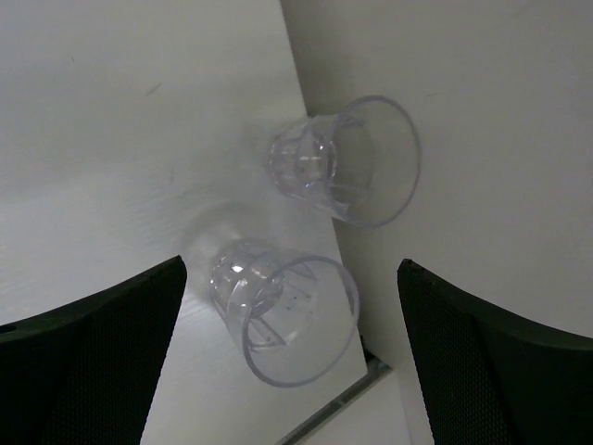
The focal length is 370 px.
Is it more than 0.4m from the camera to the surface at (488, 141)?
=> no
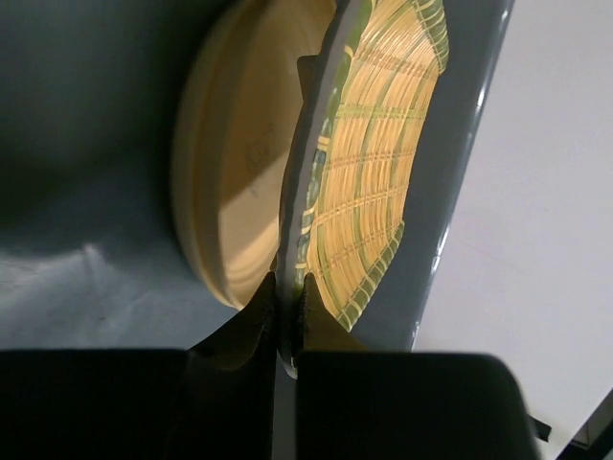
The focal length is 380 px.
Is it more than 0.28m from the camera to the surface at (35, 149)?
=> no
